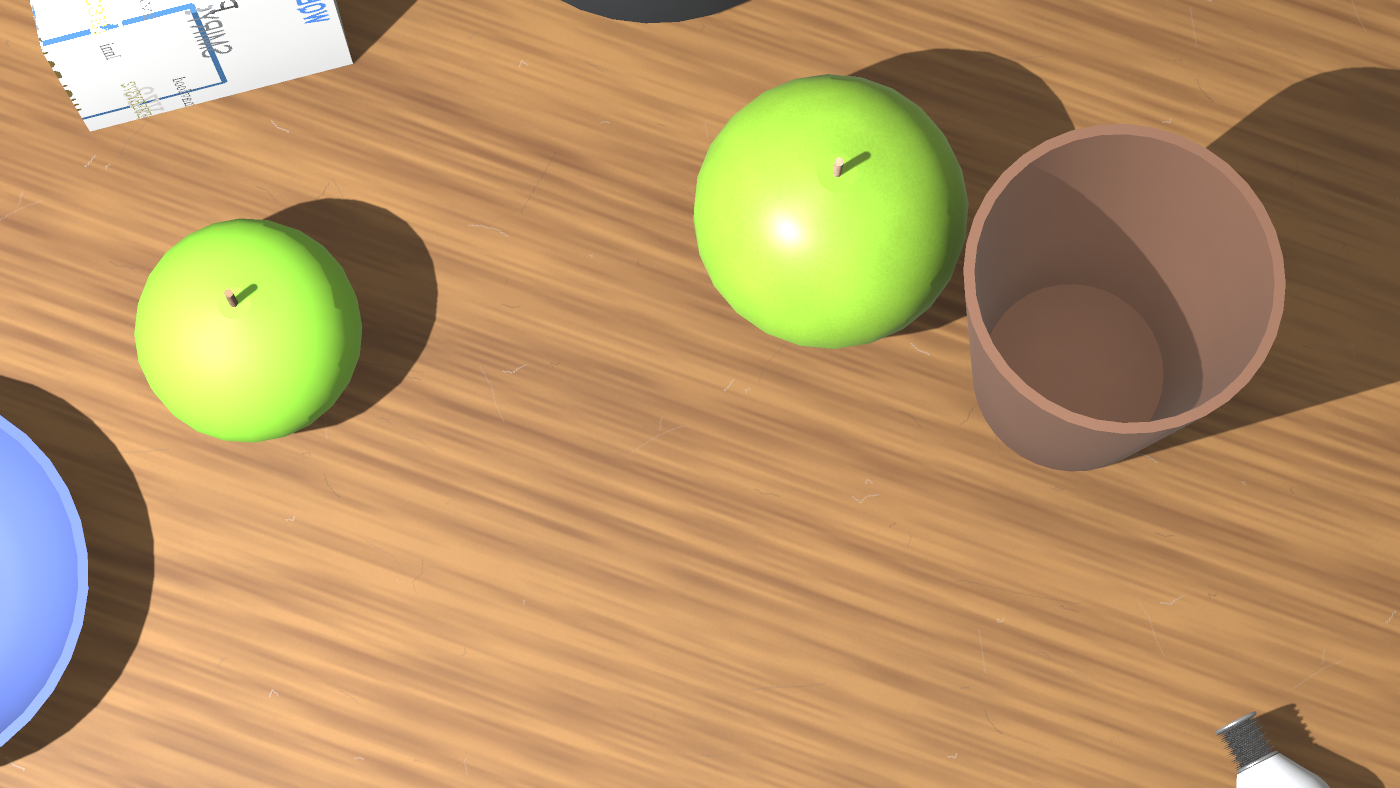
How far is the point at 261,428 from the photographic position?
0.849m

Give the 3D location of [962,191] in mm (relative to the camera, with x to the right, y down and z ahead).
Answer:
(77, -59, 852)

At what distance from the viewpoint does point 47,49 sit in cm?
84.0

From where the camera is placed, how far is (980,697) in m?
0.870

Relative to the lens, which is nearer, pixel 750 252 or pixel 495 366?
pixel 750 252

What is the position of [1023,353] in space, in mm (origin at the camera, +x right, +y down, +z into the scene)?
(99, -12, 891)

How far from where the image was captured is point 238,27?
86.3 centimetres

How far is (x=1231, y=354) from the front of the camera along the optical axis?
0.816 metres

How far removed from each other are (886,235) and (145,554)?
9.62 inches

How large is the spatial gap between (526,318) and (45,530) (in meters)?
0.158

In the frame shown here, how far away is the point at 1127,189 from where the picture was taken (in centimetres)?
83.0

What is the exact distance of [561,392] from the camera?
0.891 metres

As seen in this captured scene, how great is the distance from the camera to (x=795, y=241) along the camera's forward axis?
2.724ft

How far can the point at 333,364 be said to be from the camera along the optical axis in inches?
33.35

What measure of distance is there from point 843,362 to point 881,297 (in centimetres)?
5.9

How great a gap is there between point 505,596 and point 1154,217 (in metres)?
0.223

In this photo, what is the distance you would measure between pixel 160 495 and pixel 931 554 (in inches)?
9.23

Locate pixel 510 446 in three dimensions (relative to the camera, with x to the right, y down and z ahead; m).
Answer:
(-0.058, 0.016, 0.887)

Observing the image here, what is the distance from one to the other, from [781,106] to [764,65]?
0.250ft
